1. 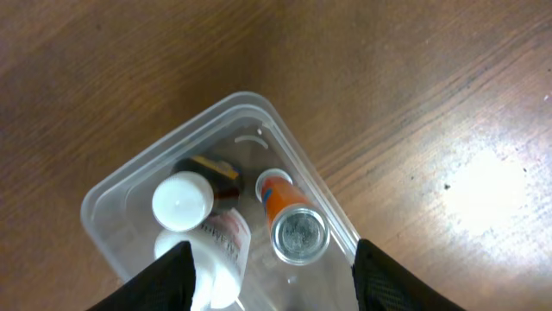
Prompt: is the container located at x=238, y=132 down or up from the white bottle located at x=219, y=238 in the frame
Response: up

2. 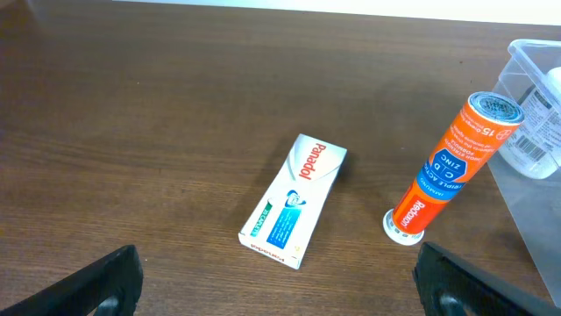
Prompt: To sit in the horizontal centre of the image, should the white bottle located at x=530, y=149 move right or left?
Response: left

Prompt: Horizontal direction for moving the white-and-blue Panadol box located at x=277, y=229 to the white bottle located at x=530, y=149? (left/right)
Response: right

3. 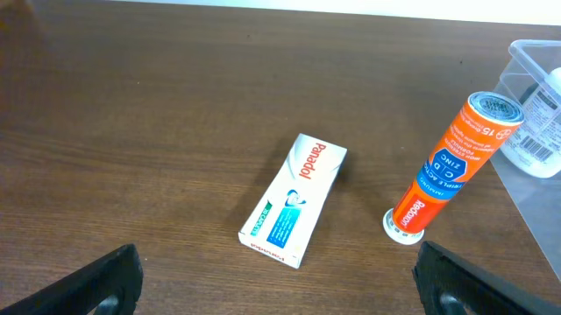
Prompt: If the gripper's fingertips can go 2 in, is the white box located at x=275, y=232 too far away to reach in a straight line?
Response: yep

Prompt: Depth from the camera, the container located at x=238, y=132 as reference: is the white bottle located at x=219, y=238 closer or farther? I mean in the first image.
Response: closer

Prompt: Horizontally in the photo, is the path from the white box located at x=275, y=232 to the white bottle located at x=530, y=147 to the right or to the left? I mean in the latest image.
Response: right

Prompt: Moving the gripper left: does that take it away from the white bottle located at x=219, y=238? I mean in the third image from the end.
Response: nope

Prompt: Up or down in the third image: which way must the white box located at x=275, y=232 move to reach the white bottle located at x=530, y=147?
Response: up

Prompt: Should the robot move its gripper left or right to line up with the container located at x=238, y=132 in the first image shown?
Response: left

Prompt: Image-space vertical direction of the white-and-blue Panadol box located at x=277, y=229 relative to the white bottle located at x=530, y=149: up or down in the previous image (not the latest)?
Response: down

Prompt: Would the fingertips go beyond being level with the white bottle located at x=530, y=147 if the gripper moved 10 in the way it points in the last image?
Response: yep

